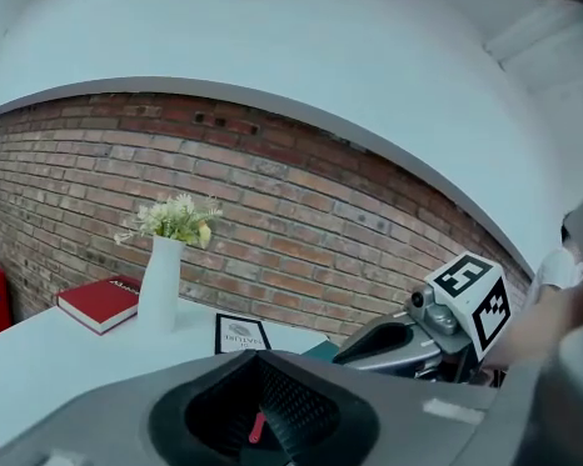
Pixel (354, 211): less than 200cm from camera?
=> Yep
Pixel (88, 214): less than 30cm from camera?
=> Nope
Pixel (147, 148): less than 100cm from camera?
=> Yep
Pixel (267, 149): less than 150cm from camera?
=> Yep
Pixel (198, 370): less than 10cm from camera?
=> Yep
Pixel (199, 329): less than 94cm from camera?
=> Yep
